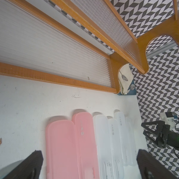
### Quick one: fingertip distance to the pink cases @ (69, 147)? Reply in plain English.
18.3 centimetres away.

